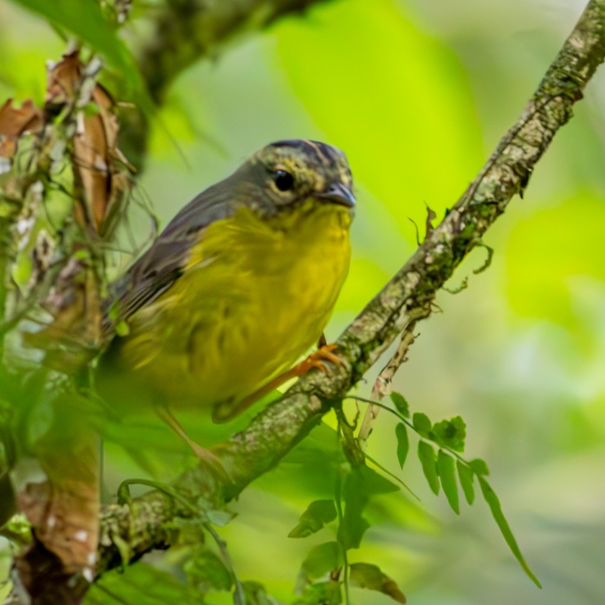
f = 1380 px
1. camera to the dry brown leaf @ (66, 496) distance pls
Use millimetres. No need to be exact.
~323 mm
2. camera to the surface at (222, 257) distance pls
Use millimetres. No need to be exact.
~459 mm
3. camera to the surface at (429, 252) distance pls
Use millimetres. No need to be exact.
~393 mm
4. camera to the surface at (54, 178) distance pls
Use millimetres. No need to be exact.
~345 mm
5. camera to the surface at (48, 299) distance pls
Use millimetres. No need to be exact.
~339 mm
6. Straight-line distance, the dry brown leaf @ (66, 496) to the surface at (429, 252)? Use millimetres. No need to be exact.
~131 mm
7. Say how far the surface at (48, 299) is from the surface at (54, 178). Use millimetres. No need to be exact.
~31 mm
